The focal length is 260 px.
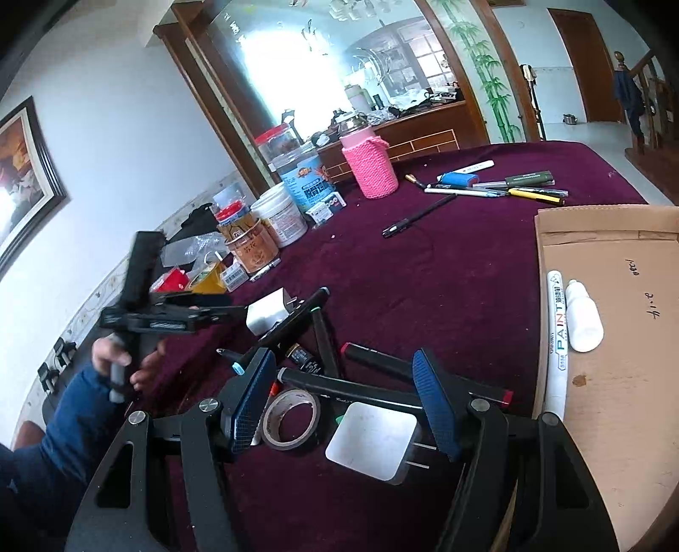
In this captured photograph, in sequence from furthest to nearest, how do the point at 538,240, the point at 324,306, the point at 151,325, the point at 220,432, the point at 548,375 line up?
1. the point at 324,306
2. the point at 151,325
3. the point at 538,240
4. the point at 548,375
5. the point at 220,432

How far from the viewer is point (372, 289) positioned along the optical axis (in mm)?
289

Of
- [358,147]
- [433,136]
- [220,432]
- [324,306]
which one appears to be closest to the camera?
[220,432]

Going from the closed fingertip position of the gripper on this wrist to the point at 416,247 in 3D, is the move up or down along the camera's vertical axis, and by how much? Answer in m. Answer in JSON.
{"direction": "up", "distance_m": 0.086}

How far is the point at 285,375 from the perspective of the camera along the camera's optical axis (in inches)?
7.70

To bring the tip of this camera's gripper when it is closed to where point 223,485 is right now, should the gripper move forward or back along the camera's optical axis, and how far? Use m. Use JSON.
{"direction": "back", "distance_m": 0.086}

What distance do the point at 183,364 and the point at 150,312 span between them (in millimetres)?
188

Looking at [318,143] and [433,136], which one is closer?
[433,136]

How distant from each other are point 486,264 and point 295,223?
0.375 meters

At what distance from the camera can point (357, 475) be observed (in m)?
0.141

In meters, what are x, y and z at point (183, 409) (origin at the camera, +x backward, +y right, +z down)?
(-0.263, -0.202, 0.157)

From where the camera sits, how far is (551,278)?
162 mm

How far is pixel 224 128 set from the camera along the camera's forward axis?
4.577 ft

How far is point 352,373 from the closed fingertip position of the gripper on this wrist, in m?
0.091

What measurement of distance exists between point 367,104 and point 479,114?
22.67 inches

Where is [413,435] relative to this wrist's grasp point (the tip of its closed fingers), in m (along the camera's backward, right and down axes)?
(-0.001, 0.041, 0.050)

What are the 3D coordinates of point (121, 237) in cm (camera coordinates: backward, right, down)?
(-110.7, -128.6, -29.2)

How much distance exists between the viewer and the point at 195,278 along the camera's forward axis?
529 millimetres

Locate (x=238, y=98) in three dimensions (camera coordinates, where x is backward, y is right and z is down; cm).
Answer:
(-123.4, -64.8, -119.2)

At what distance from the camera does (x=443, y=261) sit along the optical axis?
0.270 meters

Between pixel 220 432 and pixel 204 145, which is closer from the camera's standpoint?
pixel 220 432

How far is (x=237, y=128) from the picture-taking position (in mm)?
1422

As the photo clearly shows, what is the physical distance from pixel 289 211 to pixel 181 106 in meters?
1.667

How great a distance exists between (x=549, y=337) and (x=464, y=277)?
0.114 meters

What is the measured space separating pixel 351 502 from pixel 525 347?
0.530ft

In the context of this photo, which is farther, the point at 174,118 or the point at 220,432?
the point at 174,118

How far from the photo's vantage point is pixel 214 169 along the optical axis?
1.552m
